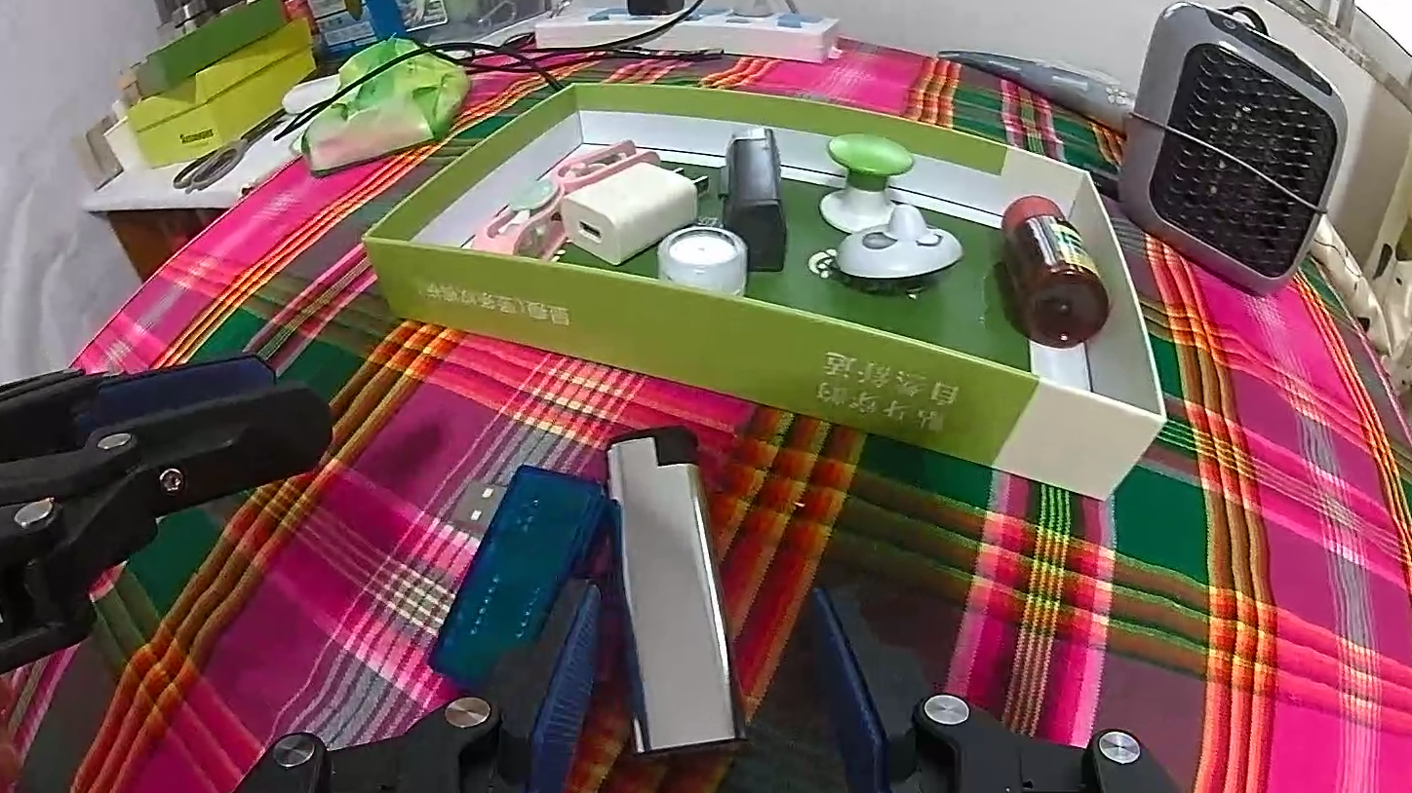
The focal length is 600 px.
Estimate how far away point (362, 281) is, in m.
0.213
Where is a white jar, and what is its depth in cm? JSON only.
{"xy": [703, 259], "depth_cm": 17.2}
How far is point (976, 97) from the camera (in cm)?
34.7
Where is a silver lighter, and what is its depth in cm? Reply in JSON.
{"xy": [675, 596], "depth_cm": 12.0}
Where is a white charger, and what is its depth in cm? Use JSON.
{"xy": [627, 222], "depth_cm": 18.9}
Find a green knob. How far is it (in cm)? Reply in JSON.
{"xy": [867, 174], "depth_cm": 19.3}
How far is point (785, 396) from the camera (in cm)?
15.6
